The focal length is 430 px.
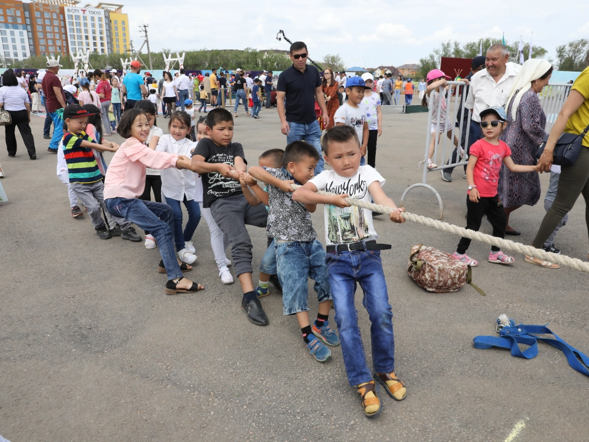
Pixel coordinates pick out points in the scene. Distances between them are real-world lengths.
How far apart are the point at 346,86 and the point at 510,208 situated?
2.62 m

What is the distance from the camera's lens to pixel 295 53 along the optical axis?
621 centimetres

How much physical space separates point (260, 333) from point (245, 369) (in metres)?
0.45

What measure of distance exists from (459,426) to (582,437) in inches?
24.6

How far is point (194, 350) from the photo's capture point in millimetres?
3118

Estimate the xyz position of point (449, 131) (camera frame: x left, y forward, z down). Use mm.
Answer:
(-3373, 9419, -1946)

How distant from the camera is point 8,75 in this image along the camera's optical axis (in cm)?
954

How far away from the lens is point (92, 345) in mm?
3187

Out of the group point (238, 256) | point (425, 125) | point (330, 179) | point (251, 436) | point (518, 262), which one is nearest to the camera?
point (251, 436)

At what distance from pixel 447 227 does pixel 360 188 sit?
2.36 feet

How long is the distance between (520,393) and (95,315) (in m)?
3.23

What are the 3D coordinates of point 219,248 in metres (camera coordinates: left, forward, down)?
(0.74, 4.23, 0.27)

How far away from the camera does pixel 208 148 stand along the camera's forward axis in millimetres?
3924

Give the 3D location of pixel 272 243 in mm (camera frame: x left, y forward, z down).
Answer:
(181, 3591, 192)

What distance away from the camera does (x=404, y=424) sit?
2.42 metres

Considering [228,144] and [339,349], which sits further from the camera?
[228,144]

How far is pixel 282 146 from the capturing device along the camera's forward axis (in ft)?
39.3

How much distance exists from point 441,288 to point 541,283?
3.39 feet

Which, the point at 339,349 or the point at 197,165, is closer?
the point at 339,349

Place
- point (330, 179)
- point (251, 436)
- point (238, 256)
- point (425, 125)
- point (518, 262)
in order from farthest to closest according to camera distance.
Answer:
1. point (425, 125)
2. point (518, 262)
3. point (238, 256)
4. point (330, 179)
5. point (251, 436)

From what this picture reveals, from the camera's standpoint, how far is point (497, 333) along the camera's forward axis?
3.27m

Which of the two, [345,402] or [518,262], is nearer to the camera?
[345,402]

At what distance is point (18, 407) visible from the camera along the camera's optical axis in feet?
8.39
